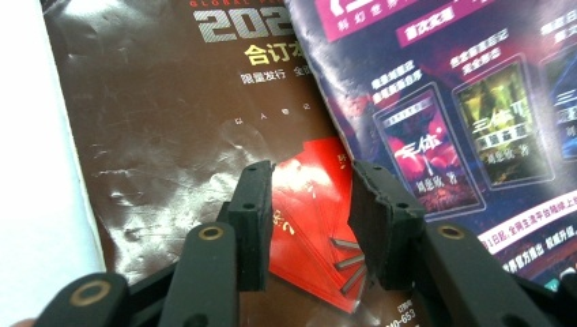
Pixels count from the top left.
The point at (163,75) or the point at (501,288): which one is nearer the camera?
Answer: point at (501,288)
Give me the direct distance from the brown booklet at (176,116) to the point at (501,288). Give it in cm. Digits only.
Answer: 12.9
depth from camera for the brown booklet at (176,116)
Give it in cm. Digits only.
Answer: 13.4
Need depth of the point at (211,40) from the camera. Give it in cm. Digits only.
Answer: 15.8
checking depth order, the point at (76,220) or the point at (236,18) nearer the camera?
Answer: point at (76,220)
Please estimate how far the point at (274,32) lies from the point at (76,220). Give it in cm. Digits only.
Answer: 13.8
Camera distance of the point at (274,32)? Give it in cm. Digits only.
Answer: 17.5
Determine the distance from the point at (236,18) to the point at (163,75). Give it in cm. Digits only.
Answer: 5.9
